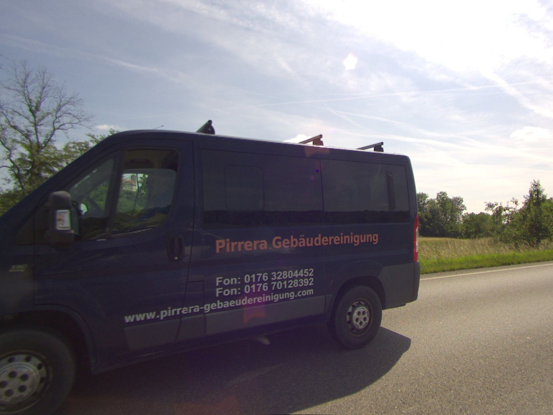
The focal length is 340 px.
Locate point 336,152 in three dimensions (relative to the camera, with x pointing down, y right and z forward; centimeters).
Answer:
(-57, 64, 365)

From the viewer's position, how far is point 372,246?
3.79 metres

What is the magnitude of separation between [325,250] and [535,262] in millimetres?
10100

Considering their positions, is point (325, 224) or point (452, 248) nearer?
point (325, 224)

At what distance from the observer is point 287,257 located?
3292 mm

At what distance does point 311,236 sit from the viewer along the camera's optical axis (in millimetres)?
3441

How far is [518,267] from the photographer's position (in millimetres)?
9209

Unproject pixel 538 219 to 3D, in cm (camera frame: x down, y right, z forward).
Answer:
(77, 1804, 2223)

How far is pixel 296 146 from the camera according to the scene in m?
3.51

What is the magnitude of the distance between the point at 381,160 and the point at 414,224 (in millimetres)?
888

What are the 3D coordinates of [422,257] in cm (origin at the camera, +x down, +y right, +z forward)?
(59, 181, 412)

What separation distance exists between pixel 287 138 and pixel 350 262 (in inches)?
60.0

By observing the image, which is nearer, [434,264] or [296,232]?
[296,232]

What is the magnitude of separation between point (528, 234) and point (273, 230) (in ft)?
76.4

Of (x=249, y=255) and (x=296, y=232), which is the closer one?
(x=249, y=255)

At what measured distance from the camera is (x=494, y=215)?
78.8 ft

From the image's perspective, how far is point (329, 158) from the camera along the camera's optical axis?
3652 mm

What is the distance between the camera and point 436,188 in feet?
14.1

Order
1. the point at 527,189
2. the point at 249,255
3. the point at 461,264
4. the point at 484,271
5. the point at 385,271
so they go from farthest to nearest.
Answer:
the point at 527,189
the point at 484,271
the point at 461,264
the point at 385,271
the point at 249,255

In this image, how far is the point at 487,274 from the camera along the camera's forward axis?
26.2 ft

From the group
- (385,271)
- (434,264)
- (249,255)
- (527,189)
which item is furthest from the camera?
(527,189)

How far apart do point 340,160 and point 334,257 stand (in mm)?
1011

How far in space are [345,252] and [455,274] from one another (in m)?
1.91
